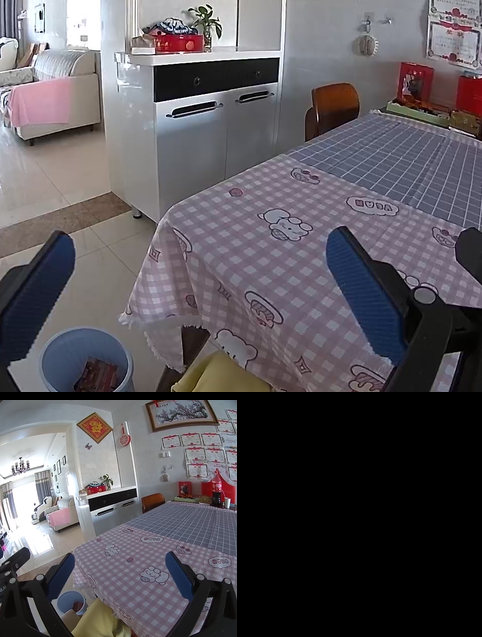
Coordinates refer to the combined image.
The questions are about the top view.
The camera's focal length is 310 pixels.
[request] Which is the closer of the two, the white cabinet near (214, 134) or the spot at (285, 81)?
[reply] The white cabinet near (214, 134)
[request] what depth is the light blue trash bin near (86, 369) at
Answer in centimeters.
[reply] 74.3 cm
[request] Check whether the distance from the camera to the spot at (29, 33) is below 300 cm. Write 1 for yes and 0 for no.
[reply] 0
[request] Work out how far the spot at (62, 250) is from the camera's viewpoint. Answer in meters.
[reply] 0.098 m
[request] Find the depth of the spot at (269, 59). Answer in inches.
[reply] 64.8 in
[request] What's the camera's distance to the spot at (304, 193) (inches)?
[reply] 21.8 in
